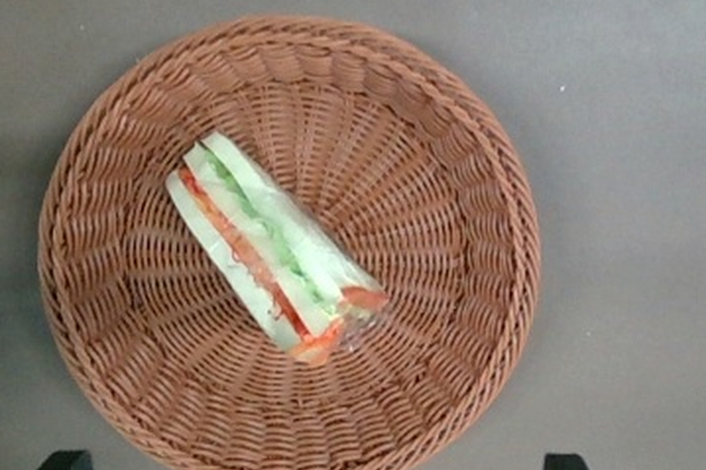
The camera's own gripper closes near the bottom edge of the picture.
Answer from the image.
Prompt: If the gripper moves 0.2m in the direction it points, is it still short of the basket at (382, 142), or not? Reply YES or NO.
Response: YES

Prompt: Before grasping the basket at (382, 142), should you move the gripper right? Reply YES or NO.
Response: YES

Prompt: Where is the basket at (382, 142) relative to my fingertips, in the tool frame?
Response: right: 0.015m, then up: 0.048m, then forward: 0.326m

